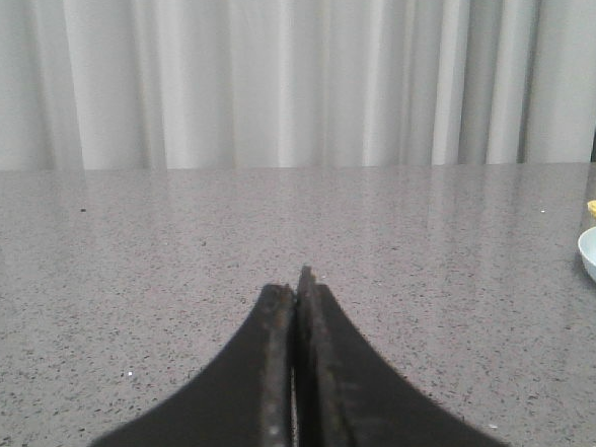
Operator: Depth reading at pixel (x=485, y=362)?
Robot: Approximately 29.0 cm.
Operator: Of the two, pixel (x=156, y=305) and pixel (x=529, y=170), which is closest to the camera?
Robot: Pixel (x=156, y=305).
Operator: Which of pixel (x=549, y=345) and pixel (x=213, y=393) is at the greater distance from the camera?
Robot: Pixel (x=549, y=345).
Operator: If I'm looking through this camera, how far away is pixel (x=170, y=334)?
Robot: Approximately 32.1 cm.
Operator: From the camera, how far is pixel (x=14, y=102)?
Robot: Approximately 74.4 cm.
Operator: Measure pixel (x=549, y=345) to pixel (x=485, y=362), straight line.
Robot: Approximately 4.8 cm.
